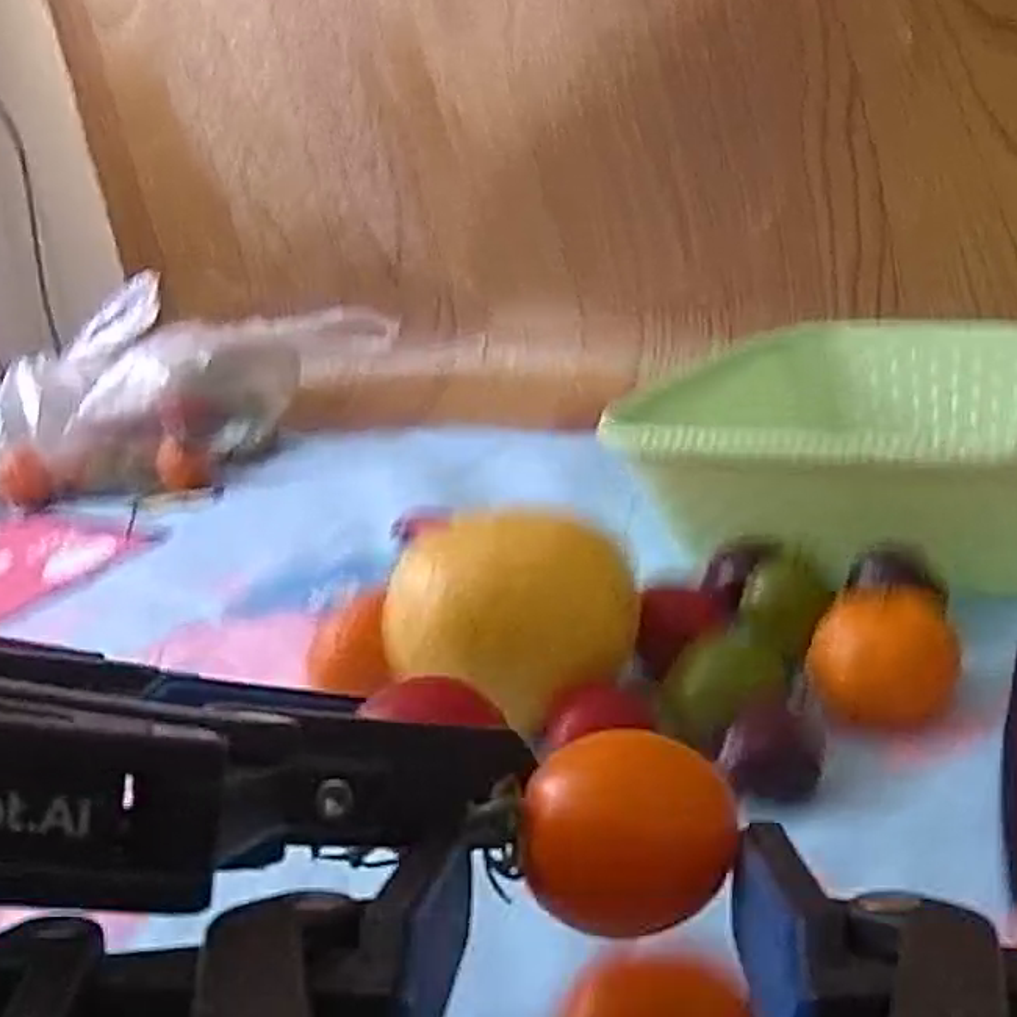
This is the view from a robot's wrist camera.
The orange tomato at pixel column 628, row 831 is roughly 2.5 cm across.
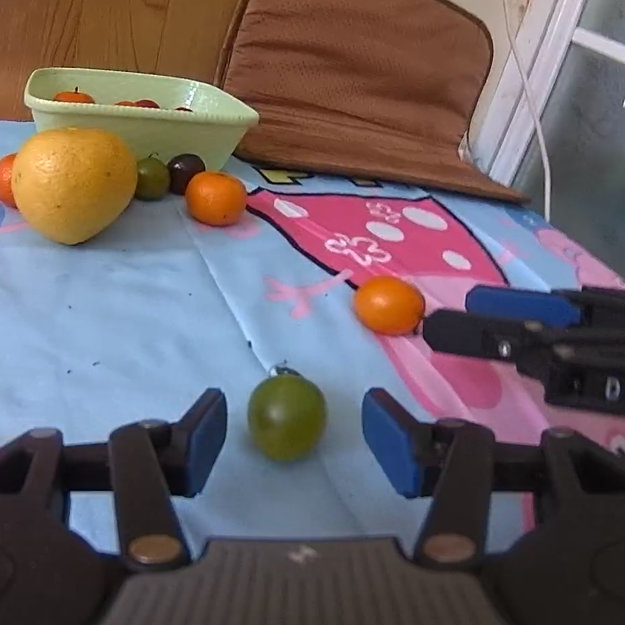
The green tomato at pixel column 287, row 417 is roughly 2.7 cm across.
